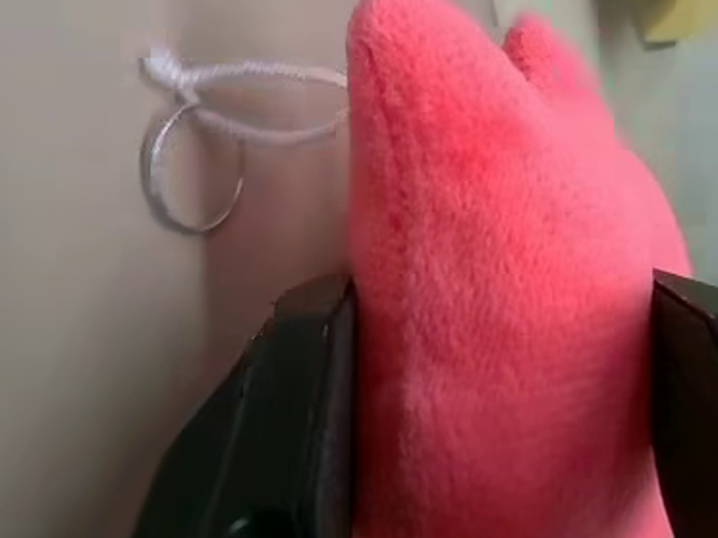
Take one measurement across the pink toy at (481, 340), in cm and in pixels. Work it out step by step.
Real span: about 3.3 cm
Endpoints: (360, 340), (650, 341)
Apparent span = sqrt((650 - 360)^2 + (341 - 340)^2) = 290 px
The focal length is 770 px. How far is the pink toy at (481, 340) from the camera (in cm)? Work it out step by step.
Distance = focal length * real span / apparent span = 770 * 3.3 / 290 = 8.8 cm
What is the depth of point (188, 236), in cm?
9.6
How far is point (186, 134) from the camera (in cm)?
9.8
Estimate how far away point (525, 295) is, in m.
0.081
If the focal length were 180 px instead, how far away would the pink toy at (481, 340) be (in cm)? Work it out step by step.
Distance = focal length * real span / apparent span = 180 * 3.3 / 290 = 2.0 cm
